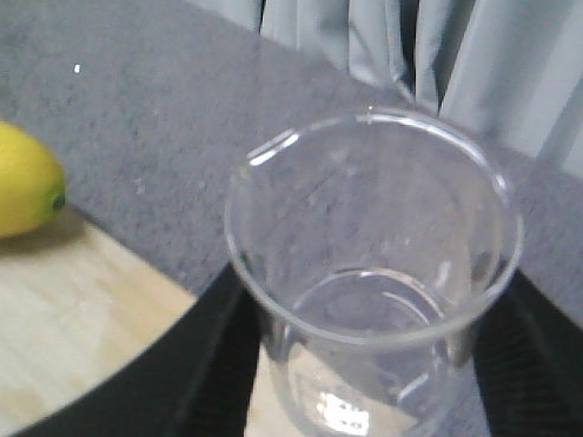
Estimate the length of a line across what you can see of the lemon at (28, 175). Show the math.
True span ≈ 5.0 cm
Endpoints: (28, 134), (28, 230)
Span in pixels = 230 − 134 = 96 px
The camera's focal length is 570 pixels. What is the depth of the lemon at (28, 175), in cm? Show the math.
Distance from the camera = focal length × true span ÷ span in pixels = 570 × 5.0 ÷ 96 = 29.7 cm
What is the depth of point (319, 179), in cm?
12.0
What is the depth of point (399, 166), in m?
0.118
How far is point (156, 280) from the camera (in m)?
0.318
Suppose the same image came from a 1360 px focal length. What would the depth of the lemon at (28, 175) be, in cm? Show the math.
Distance from the camera = focal length × true span ÷ span in pixels = 1360 × 5.0 ÷ 96 = 70.8 cm
